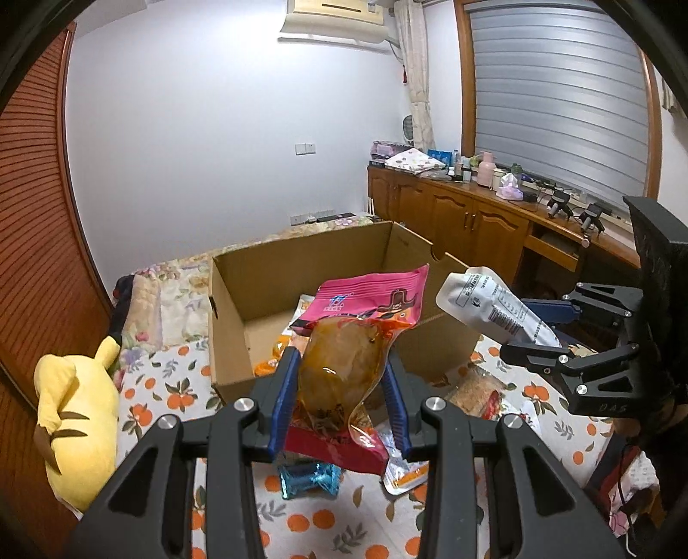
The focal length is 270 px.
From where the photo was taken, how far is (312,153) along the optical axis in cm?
194.3

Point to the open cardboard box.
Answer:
(232,301)

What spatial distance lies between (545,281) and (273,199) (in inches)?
81.50

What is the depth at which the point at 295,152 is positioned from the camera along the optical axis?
1.877 m

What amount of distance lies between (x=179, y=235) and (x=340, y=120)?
1.587 meters

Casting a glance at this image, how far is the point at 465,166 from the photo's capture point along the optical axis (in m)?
1.637

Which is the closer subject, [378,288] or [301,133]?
[378,288]

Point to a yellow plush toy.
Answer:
[74, 413]

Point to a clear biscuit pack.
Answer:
[473,387]

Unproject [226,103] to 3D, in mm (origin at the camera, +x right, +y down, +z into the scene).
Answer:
(-829, -1304, 1425)

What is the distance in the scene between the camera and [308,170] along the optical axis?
2.005 metres

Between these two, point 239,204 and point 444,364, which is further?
point 239,204

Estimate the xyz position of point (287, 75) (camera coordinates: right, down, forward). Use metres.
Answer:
(-0.421, -1.587, 1.502)

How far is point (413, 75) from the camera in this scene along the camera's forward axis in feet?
5.195

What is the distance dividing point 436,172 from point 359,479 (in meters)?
1.882

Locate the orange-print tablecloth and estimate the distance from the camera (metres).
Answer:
(171, 396), 0.278 metres

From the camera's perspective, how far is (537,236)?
3.578 ft

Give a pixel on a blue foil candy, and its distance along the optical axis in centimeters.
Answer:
(310, 480), 19.1 centimeters

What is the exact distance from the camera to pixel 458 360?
0.316m

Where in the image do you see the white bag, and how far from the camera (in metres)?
[490,309], 0.158 metres

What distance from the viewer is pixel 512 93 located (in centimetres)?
115.9

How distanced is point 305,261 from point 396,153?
1.918m

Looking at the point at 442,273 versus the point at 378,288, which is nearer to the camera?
the point at 378,288
